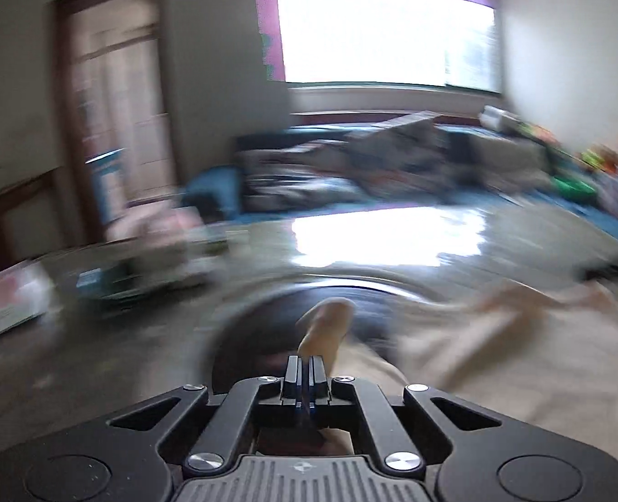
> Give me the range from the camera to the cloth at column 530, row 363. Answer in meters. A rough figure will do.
I'd estimate 0.23m.
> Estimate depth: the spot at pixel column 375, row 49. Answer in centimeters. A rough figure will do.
252cm or so.
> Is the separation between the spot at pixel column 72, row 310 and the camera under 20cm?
no
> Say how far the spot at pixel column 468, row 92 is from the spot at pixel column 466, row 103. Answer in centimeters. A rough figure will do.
Looks like 14cm.
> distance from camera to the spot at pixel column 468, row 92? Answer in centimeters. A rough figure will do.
265cm, roughly.
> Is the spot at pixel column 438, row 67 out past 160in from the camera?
no
